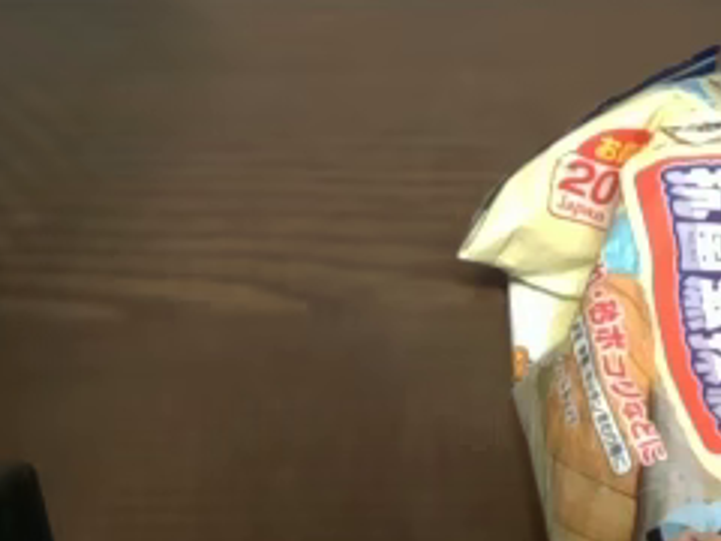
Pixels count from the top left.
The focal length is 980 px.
Operator: From where this photo was taken, how far away is pixel (x=355, y=305)?
Robot: 31.9 centimetres, roughly.
Operator: If I'm looking through this camera, how far away is pixel (x=395, y=476)?
Robot: Estimated at 27.2 centimetres.
Operator: How far is pixel (x=689, y=422) from where the picture was taken?
Robot: Depth: 22.2 centimetres.
Operator: Need the farther of pixel (x=518, y=275) and pixel (x=512, y=500) from the camera.
Robot: Pixel (x=518, y=275) is deeper.
Operator: Range to pixel (x=241, y=482)?
Robot: About 27.7 centimetres from the camera.
